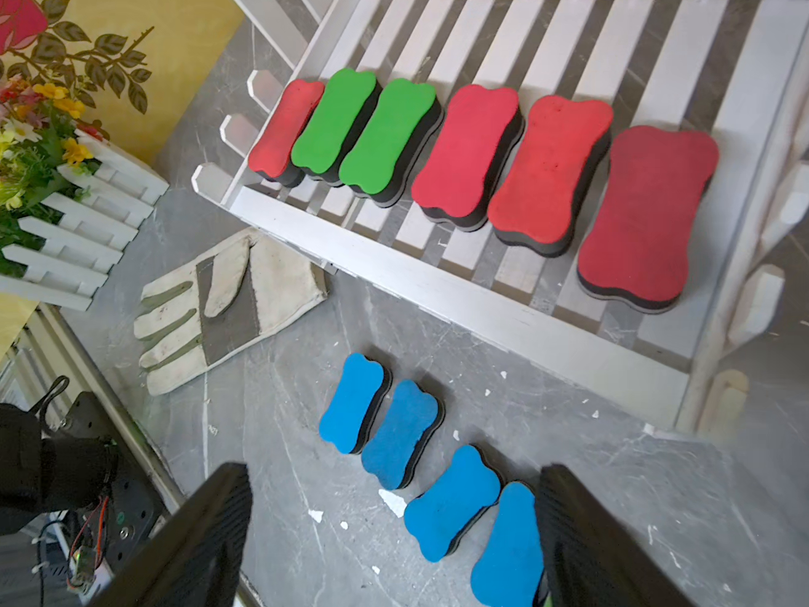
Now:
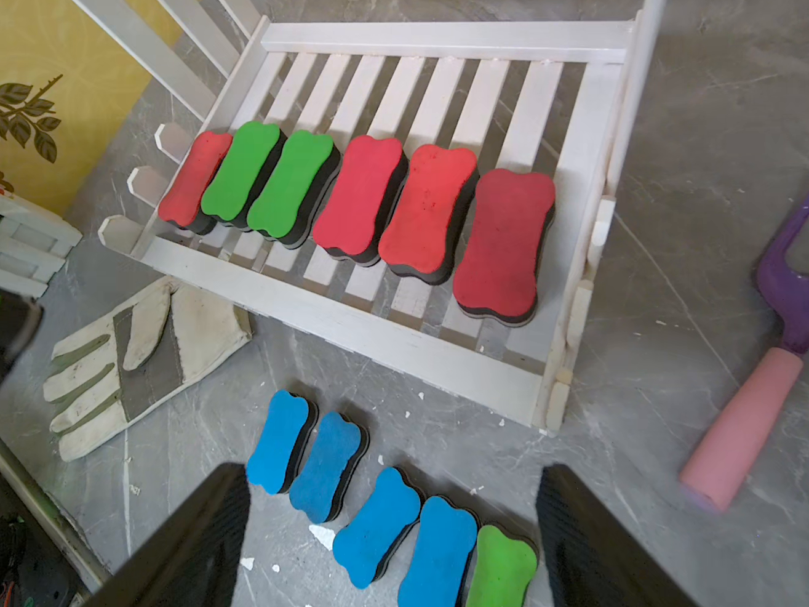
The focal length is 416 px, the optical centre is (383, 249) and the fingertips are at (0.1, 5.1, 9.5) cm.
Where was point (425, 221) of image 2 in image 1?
[546, 184]
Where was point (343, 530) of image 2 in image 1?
[415, 501]
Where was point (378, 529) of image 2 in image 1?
[453, 505]
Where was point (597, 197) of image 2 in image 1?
[781, 164]
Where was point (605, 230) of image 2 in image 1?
[803, 204]
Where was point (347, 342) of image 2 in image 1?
[446, 312]
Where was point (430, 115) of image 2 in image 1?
[549, 63]
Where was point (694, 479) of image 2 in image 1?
out of view
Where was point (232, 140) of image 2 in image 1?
[324, 88]
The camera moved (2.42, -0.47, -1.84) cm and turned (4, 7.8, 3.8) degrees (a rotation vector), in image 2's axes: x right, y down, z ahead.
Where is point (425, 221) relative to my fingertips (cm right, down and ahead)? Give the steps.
In image 1: (546, 184)
Lens distortion: small
Corrected for the turn = (546, 184) rotated by (-4, -7.8, -3.8) degrees = (479, 207)
Disparity in x = 479 - 425 = 54 px
Pixels from centre = 479 - 383 = 96 px
Depth = (focal length * move right - pixels from centre * move ahead) / disparity = (416 * 2.42 - 96 * (-1.84)) / 54 = (1006.72 - (-176.64)) / 54 = 1183.36 / 54 = 21.9 cm
Right of the camera = (x - centre x) * depth / focal length = (425 - 383) * 21.9 / 416 = 2.2 cm
Down from the camera = (y - centre y) * depth / focal length = (221 - 249) * 21.9 / 416 = -1.5 cm
From the fingertips = (right, down, depth) - fingertips = (2.2, -1.5, 21.9) - (0.1, 5.1, 9.5) = (2.1, -6.6, 12.4) cm
If I closed now, would that point be between the fingertips? no
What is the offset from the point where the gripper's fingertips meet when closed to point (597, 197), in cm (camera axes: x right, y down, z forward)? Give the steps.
In image 1: (781, 164)
Lens distortion: small
Corrected for the turn = (781, 164) rotated by (-4, -7.8, -3.8) degrees = (676, 180)
Disparity in x = 676 - 597 = 79 px
Pixels from centre = 676 - 383 = 293 px
Depth = (focal length * move right - pixels from centre * move ahead) / disparity = (416 * 2.42 - 293 * (-1.84)) / 79 = (1006.72 - (-539.12)) / 79 = 1545.84 / 79 = 19.6 cm
Right of the camera ~ 10.0 cm
Down from the camera ~ -2.3 cm
From the fingertips = (right, down, depth) - fingertips = (10.0, -2.3, 19.6) - (0.1, 5.1, 9.5) = (9.9, -7.4, 10.1) cm
If I closed now, would that point be between the fingertips? no
